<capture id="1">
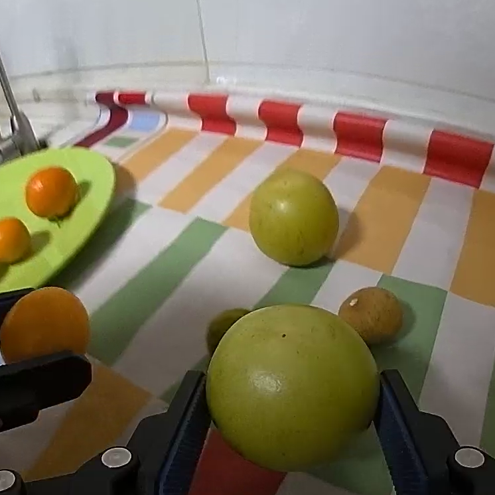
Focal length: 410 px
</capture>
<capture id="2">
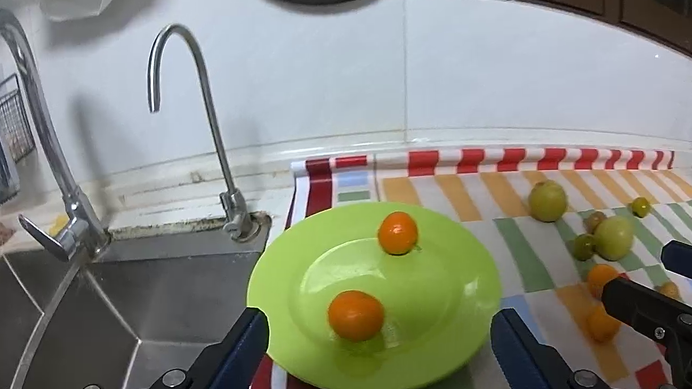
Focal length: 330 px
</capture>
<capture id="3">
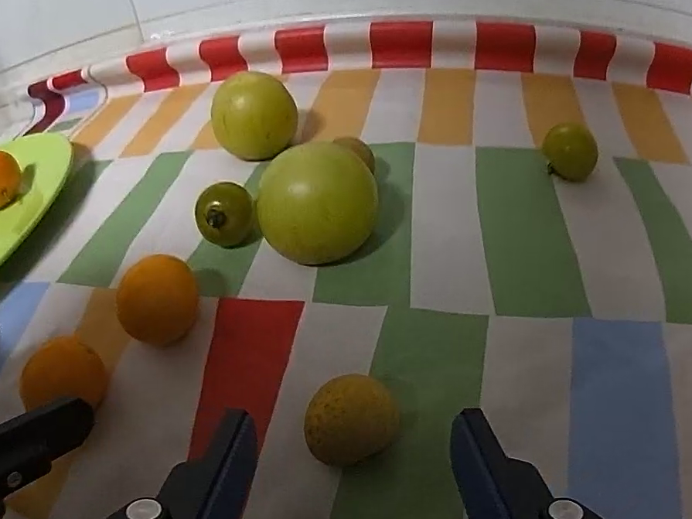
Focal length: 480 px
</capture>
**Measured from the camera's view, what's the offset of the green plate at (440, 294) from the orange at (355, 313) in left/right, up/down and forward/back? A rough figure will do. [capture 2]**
right: 3 inches, then up: 0 inches, then forward: 2 inches

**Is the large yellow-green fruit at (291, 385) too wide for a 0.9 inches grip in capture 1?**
yes

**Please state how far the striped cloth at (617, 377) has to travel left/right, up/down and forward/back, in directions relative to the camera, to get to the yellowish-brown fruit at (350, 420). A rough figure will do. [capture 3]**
left: 4 inches, then down: 0 inches, then back: 1 inch

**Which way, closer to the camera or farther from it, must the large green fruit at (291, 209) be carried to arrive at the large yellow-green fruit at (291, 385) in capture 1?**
closer

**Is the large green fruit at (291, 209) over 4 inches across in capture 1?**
no

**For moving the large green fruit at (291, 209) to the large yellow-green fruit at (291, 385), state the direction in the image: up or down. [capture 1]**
down

